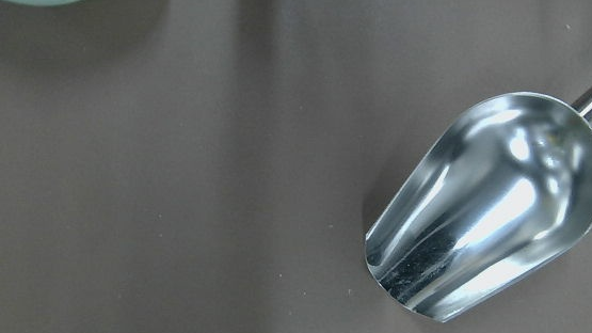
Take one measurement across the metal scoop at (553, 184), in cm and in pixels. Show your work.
Real size ~ 9.2 cm
Edges: (500, 96), (583, 235)
Size in pixels = sqrt((583 - 500)**2 + (235 - 96)**2) = 162 px
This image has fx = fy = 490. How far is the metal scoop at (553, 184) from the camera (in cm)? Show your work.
Depth = focal length * real size / size in pixels = 490 * 9.2 / 162 = 27.8 cm
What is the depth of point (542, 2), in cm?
32.8
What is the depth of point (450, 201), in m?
0.296
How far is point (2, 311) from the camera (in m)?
0.298
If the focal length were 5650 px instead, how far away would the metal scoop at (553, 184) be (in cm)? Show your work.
Depth = focal length * real size / size in pixels = 5650 * 9.2 / 162 = 320.9 cm
